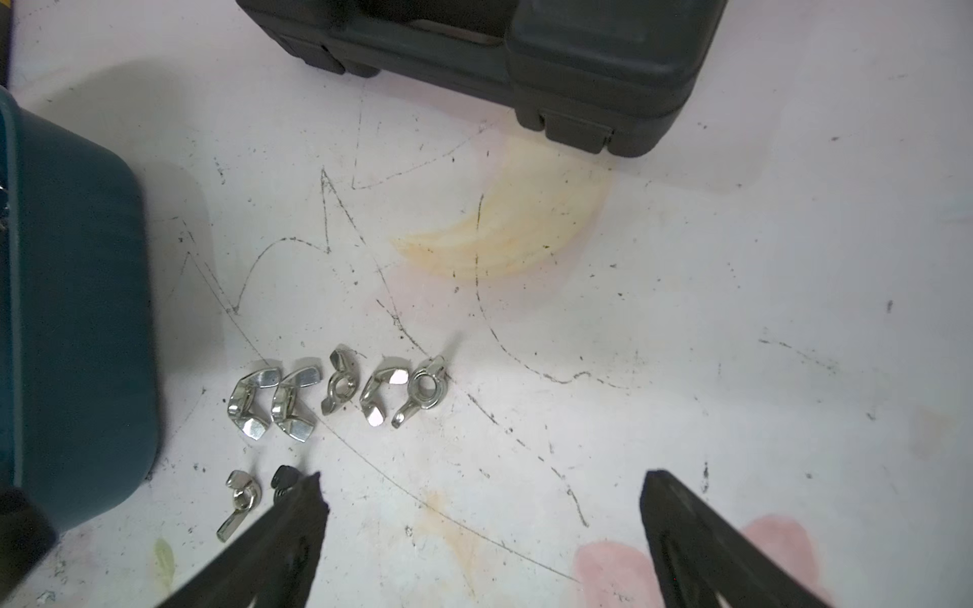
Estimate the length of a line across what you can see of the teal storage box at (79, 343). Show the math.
Actual size ≈ 20.5 cm
Opposite edges: (79, 137), (79, 523)
Size in the image = 523 − 137 = 386 px
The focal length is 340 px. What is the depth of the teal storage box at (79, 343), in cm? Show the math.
Depth = focal length × actual size ÷ size in the image = 340 × 20.5 ÷ 386 = 18.1 cm
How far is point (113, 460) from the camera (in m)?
0.185
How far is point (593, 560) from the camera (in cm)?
16.1
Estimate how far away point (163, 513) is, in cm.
21.1
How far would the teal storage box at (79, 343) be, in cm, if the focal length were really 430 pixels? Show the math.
Depth = focal length × actual size ÷ size in the image = 430 × 20.5 ÷ 386 = 22.8 cm
